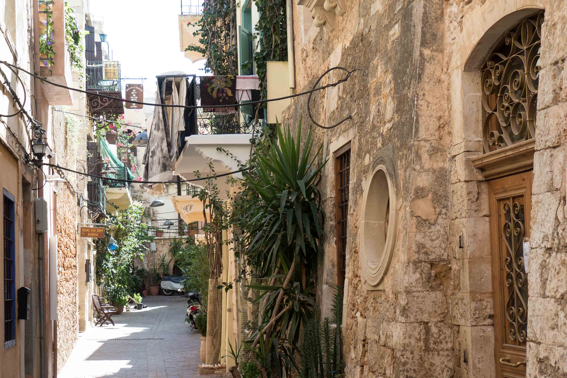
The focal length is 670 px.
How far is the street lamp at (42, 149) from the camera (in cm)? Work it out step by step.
Edges: (34, 138), (41, 159)
Physical size ≈ 29.3 cm
Size in the image = √((41 - 34)² + (159 - 138)²) = 22 px
Depth = focal length · physical size / size in the image = 670 · 29.3 / 22 = 892.3 cm
